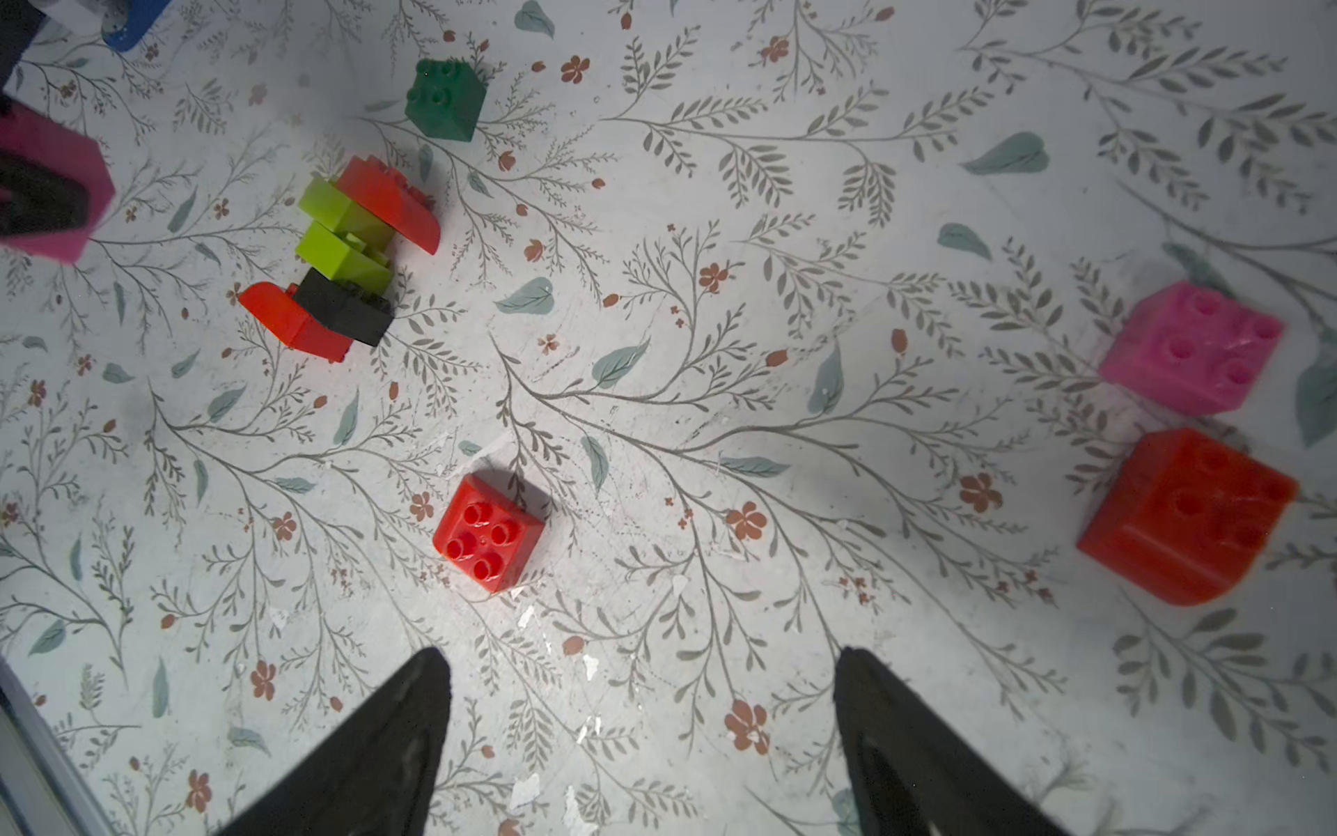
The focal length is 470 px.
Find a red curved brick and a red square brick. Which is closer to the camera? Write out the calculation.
Red curved brick: at (1186, 521), depth ≈ 15.1 cm
Red square brick: at (487, 531), depth ≈ 21.1 cm
Depths: 15.1 < 21.1
Answer: red curved brick
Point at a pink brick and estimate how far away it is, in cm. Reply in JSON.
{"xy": [1190, 347], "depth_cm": 15.7}
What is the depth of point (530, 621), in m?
0.219
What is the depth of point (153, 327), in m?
0.311
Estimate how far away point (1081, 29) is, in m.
0.201
